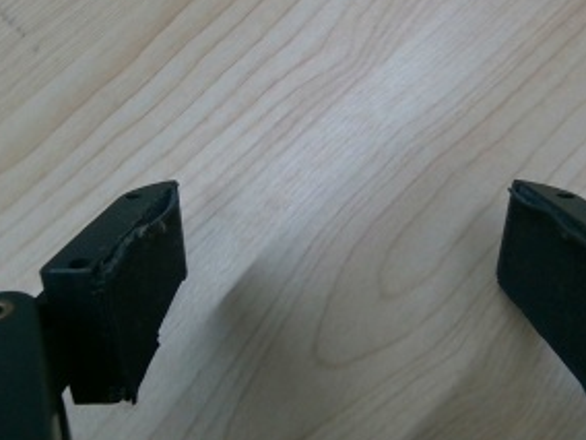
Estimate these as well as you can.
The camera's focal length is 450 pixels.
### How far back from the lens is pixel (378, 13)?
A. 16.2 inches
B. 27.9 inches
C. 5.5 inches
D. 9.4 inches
C

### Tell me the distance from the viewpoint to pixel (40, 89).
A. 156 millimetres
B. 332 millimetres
A

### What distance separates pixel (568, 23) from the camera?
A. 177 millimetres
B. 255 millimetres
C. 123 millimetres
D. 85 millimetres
C

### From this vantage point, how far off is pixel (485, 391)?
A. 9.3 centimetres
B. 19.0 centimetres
A

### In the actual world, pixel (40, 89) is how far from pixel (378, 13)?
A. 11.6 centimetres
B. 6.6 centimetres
A

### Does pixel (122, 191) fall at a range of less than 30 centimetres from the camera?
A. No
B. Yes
B

